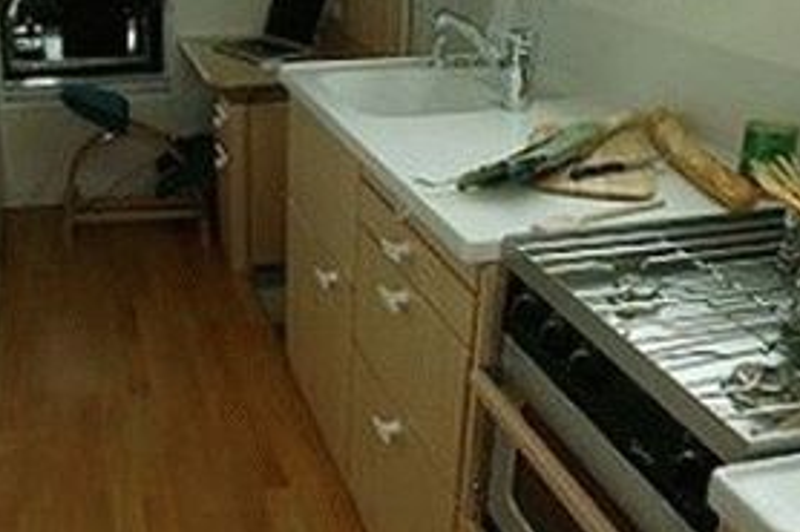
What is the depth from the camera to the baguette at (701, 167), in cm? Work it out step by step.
Edges: (647, 115), (750, 209)
Physical size across the view ≈ 24.7 cm
Size in pixels = √((750 − 647)² + (209 − 115)²) = 139 px
Focal length ≈ 900 px
Distance = focal length × physical size / size in pixels = 900 × 24.7 / 139 = 159.9 cm
